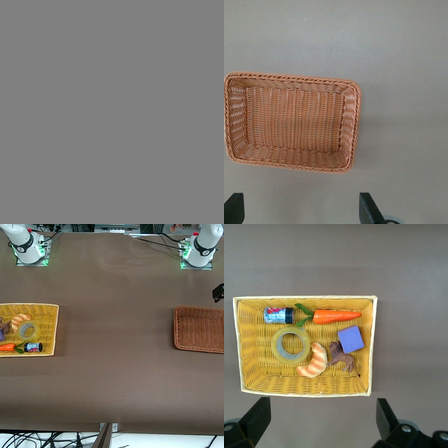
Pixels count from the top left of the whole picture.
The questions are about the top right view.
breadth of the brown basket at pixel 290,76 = 33.1 centimetres
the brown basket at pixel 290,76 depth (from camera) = 44.4 centimetres
